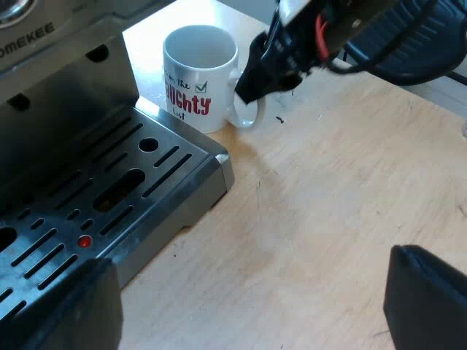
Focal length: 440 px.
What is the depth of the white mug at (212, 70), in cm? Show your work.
Real size ≈ 11.7 cm
Opposite edges: (209, 25), (218, 130)
Size in the image = √((218 − 209)² + (130 − 25)²) = 105 px
Depth = focal length × real size / size in the image = 440 × 11.7 / 105 = 49.0 cm
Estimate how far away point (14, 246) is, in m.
0.35
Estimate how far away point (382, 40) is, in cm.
101.3
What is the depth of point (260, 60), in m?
0.39
